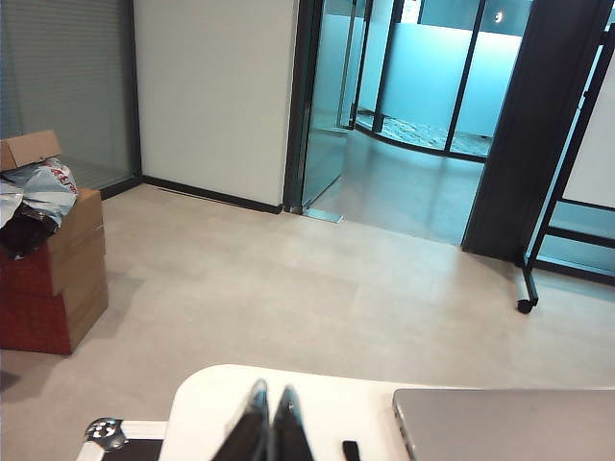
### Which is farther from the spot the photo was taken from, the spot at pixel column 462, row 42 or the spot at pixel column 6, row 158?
The spot at pixel column 462, row 42 is further.

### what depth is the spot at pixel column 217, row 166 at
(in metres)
2.65m, roughly.

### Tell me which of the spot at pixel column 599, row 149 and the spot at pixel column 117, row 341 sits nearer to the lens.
The spot at pixel column 117, row 341 is nearer.

